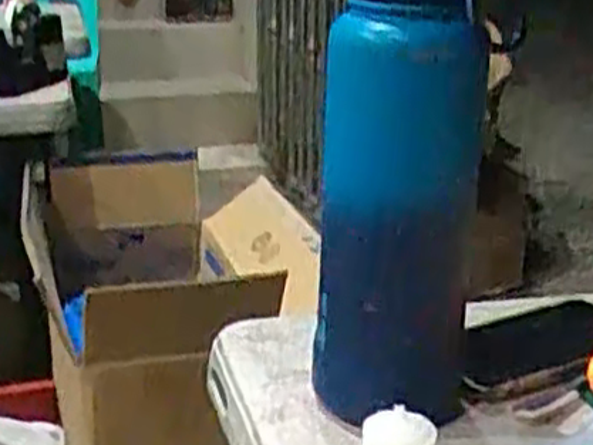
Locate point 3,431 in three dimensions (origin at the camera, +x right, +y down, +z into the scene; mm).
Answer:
(-399, 285, 1304)

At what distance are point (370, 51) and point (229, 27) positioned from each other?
7.659 feet

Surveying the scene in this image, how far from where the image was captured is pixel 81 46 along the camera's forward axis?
2.026 meters

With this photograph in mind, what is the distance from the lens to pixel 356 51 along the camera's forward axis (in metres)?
0.573

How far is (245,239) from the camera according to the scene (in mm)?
1384

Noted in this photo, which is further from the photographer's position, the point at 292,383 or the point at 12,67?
the point at 12,67

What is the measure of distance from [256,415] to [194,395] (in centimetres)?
52.1

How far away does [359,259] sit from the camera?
2.658 ft

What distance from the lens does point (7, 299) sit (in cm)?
152.1

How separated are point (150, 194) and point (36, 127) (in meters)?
0.190

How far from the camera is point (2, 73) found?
1.364 meters

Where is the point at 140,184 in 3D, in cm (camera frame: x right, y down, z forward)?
(-23.1, -5.7, 142.5)

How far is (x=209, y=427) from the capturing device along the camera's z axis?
3.623 ft

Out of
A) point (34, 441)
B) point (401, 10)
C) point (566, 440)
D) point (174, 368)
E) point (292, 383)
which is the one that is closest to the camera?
point (401, 10)

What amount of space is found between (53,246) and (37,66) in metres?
0.265

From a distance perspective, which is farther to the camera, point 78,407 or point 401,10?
point 78,407

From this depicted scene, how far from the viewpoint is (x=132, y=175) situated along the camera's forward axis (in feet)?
4.639

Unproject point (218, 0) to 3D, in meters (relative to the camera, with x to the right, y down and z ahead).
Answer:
(-0.234, -0.664, 2.905)

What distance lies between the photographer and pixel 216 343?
68.8 cm

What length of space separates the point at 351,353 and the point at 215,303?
19.0cm

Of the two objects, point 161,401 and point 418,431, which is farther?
point 161,401

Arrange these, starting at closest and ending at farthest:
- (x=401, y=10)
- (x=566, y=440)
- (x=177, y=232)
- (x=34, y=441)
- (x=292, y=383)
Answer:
1. (x=401, y=10)
2. (x=566, y=440)
3. (x=292, y=383)
4. (x=34, y=441)
5. (x=177, y=232)

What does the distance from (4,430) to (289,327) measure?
74.8 centimetres
